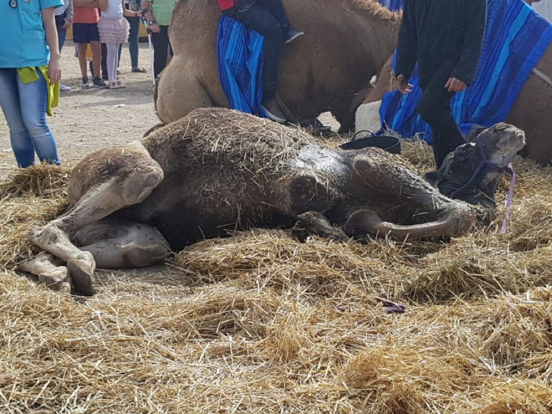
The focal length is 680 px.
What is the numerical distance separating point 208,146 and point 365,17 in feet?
13.4

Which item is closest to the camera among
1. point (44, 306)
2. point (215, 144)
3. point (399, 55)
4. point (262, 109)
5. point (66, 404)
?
point (66, 404)

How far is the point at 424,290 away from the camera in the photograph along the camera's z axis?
343cm

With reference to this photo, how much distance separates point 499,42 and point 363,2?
207 cm

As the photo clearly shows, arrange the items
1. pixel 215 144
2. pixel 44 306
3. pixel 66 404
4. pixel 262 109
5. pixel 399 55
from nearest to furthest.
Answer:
pixel 66 404 < pixel 44 306 < pixel 215 144 < pixel 399 55 < pixel 262 109

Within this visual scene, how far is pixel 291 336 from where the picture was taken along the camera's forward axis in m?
2.82

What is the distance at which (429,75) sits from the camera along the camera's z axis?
222 inches

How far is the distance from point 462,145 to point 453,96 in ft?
6.20

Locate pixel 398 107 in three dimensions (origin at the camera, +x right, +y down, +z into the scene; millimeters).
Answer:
(1238, -1008, 6887)

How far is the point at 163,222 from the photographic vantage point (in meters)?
4.23

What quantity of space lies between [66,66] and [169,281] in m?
14.4

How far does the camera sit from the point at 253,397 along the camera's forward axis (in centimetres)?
247

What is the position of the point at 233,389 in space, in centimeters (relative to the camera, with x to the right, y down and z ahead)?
(-16, 68, 252)

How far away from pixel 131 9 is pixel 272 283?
13207 mm

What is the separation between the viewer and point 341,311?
3.24 m

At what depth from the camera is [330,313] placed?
3.20m

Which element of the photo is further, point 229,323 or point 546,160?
point 546,160

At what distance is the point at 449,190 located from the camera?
14.5ft

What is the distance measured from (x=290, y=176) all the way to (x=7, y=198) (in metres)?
2.22

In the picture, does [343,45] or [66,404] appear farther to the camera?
[343,45]

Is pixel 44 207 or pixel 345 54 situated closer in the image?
pixel 44 207

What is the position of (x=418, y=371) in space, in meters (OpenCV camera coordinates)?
(0.52, 0.60, 2.50)

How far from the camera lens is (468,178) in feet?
14.5
